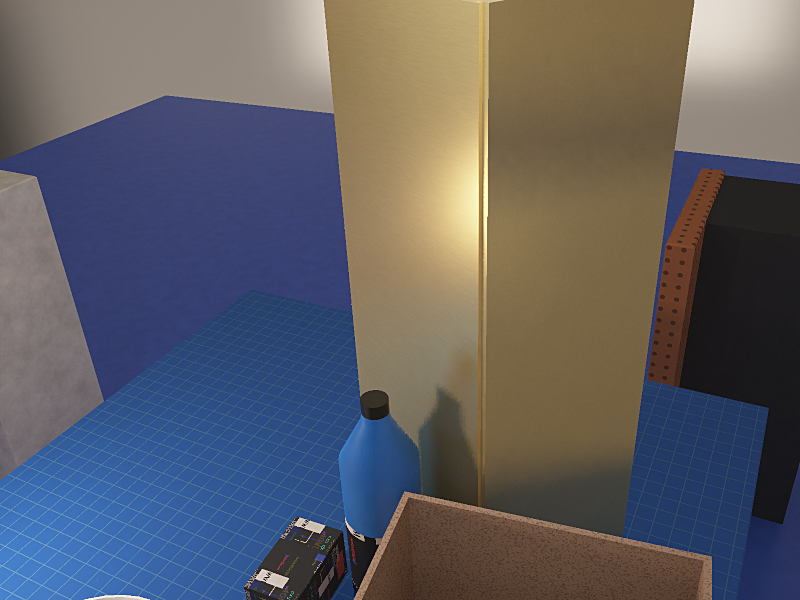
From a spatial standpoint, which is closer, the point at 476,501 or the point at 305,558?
the point at 476,501

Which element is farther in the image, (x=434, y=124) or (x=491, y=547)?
(x=491, y=547)

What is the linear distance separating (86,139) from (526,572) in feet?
18.159

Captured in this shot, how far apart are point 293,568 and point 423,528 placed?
0.639 ft

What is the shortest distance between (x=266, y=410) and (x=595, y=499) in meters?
0.582

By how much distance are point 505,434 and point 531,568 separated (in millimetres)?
140

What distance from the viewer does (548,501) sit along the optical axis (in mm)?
890

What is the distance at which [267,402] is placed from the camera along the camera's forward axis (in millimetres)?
1319

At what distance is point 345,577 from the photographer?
0.994m

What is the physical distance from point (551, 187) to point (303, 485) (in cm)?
65.0

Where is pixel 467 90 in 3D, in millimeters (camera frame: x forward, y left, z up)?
(614, -53, 165)

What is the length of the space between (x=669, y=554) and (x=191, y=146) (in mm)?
5076

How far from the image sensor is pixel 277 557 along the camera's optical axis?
3.059ft

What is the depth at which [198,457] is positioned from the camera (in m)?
1.207

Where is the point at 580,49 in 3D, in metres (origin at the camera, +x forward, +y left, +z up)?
(0.638, -0.148, 0.205)

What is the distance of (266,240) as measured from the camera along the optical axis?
3.985m

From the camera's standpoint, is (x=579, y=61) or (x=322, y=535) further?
(x=322, y=535)

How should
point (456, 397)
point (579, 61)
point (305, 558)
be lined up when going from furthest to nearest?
point (305, 558), point (456, 397), point (579, 61)

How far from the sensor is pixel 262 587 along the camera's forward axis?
2.937ft

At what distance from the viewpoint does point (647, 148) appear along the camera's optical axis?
73.9 centimetres

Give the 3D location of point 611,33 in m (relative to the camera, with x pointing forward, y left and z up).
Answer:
(0.651, -0.177, 0.223)

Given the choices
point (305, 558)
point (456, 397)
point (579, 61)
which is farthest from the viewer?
point (305, 558)

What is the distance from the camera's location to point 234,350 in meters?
1.462
